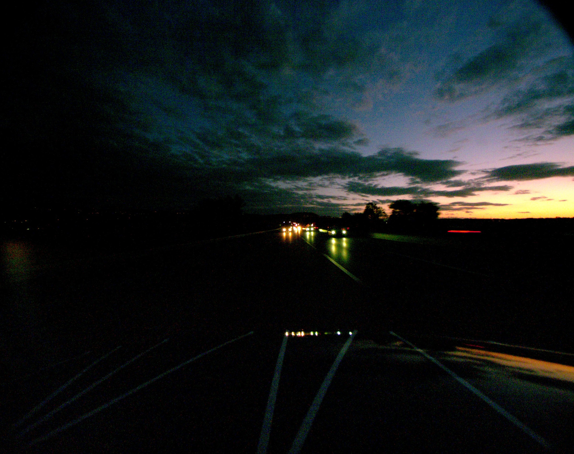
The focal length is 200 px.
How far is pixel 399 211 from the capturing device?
5774 cm

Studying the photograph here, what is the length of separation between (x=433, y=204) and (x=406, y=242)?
38.5m

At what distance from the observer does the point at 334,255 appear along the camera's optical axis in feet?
36.6

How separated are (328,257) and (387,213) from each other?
71435 millimetres

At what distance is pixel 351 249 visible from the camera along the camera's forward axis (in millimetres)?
13581

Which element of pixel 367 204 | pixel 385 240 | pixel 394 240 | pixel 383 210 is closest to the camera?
pixel 394 240

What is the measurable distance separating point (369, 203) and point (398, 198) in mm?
18865

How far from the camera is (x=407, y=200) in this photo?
5668 centimetres

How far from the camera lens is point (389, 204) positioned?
6022 centimetres

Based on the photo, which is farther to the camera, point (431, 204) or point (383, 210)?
point (383, 210)

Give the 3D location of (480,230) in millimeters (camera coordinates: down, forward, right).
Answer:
(92, 19890, 18945)

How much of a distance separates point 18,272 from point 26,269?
307 millimetres

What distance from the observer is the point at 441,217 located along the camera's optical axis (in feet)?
153

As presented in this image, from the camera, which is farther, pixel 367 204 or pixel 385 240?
pixel 367 204

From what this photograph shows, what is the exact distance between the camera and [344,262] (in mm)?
9043

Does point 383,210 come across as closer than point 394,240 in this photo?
No

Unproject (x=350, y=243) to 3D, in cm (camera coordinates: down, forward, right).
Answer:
(128, 1833, 568)

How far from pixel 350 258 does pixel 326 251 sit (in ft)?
8.86

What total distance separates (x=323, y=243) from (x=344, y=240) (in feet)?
12.6

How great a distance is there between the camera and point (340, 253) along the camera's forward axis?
1186 centimetres

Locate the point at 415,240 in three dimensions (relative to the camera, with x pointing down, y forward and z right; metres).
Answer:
(0.86, 15.78, 10.02)

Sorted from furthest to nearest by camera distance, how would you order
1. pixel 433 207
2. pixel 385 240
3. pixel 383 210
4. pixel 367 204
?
pixel 367 204 → pixel 383 210 → pixel 433 207 → pixel 385 240

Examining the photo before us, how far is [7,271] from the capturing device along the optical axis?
4980mm
